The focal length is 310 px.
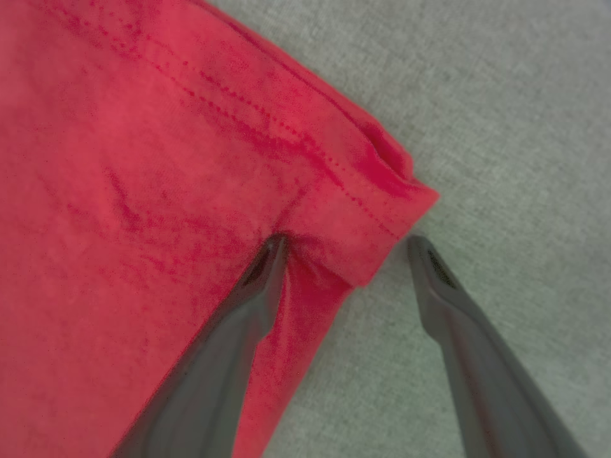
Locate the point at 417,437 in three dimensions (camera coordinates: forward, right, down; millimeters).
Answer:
(118, 44, 83)

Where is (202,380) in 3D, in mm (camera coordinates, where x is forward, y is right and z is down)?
(64, -20, 30)

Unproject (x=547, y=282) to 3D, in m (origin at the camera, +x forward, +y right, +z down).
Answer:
(0.108, 0.092, 0.021)

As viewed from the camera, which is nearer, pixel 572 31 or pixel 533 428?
pixel 533 428

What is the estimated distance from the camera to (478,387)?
0.192 ft

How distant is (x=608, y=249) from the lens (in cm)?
10.4

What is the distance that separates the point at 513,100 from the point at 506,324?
0.269 ft

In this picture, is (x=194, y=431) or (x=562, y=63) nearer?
(x=194, y=431)

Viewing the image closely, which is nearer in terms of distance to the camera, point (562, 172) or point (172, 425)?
point (172, 425)

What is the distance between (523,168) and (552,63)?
0.035m

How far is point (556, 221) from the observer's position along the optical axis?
0.338ft

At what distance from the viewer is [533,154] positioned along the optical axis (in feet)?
0.320

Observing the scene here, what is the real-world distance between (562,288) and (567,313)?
0.011 metres

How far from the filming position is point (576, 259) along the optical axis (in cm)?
10.6

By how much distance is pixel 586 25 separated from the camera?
88 mm

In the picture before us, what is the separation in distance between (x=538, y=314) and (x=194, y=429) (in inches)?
4.81

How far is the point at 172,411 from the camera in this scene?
0.192ft

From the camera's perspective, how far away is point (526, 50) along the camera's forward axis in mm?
90

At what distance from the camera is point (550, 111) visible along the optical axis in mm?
94
